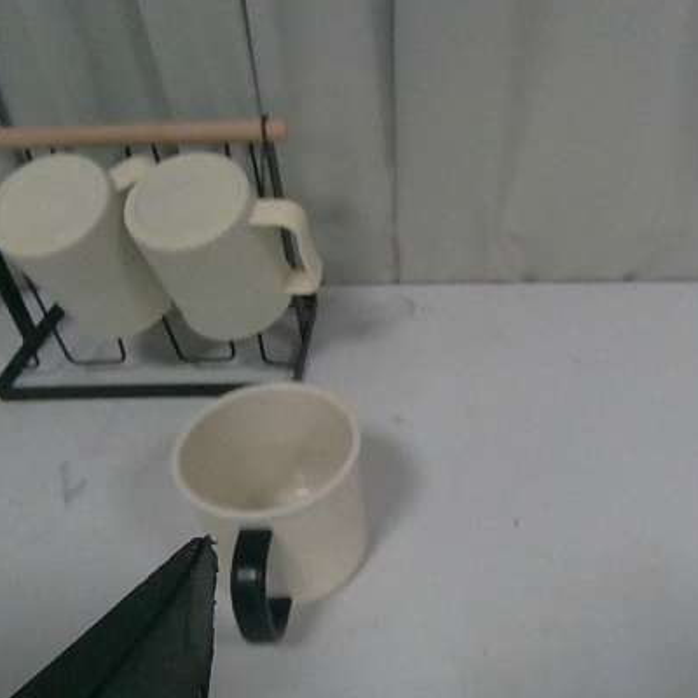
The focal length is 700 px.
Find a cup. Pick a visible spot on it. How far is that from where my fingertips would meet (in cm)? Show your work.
Where the fingertips would meet: pixel (468, 541), depth ~ 10.0 cm
Cup: pixel (267, 459), depth ~ 41.7 cm
Ahead = object depth - fingertip depth = 41.7 - 10.0 = 31.7 cm
Right of the fingertips ~ -9.6 cm
Down from the fingertips ~ 2.2 cm
Distance = sqrt(ahead**2 + right**2 + down**2) = sqrt(31.7**2 + (-9.6)**2 + 2.2**2) = 33.2 cm
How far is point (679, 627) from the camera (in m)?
0.36
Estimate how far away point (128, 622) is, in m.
0.08
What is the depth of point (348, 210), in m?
0.55
